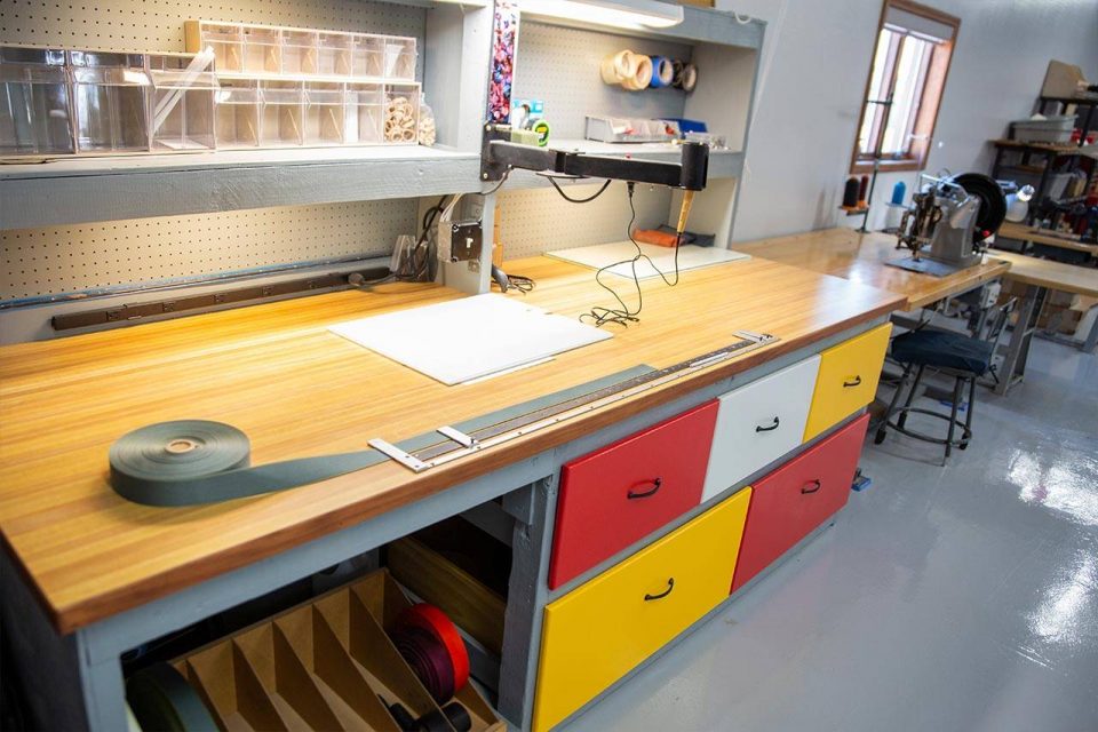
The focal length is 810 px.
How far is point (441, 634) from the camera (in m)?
1.696
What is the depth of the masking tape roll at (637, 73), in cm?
263.5
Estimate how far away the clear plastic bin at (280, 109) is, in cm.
170.1
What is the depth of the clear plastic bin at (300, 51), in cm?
170.6
